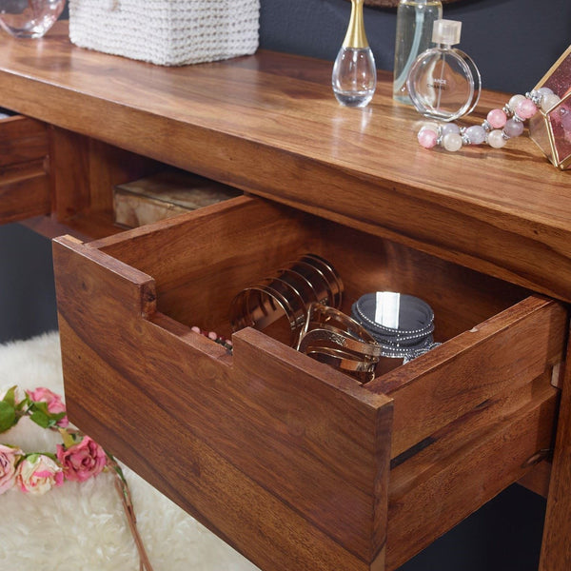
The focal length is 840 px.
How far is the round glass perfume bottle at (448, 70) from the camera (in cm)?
97.4
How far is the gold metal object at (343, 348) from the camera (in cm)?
84.6
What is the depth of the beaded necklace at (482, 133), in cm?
89.2
